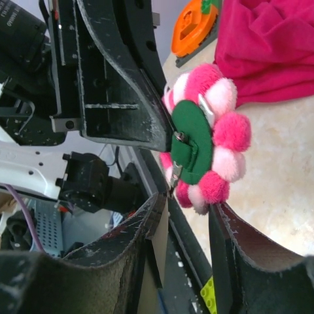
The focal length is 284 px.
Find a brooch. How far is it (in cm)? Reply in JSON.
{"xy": [199, 140], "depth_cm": 13.0}
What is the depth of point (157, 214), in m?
0.108
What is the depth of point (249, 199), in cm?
34.6
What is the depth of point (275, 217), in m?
0.309
